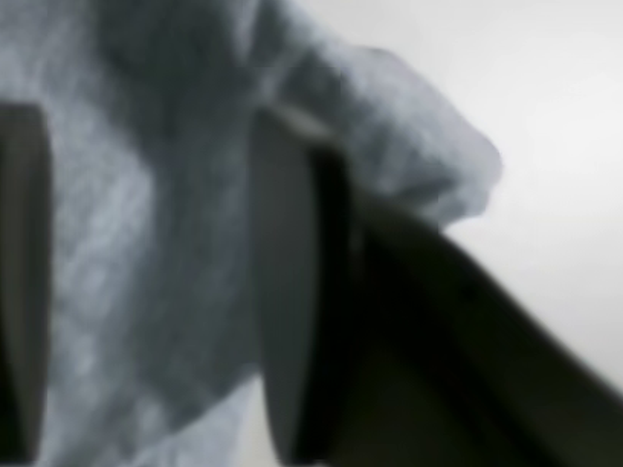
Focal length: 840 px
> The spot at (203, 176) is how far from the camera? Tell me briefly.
I'd say 20.3 cm.
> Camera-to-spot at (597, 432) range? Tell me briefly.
I'd say 6.7 cm.
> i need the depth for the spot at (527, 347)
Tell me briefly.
Its depth is about 7.6 cm.
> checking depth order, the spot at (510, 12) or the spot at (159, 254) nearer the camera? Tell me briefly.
The spot at (159, 254), by the look of it.
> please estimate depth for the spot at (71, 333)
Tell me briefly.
19.5 cm.
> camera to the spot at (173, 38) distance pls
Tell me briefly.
19.7 cm.
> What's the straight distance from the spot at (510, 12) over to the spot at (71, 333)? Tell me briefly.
Around 15.8 cm.
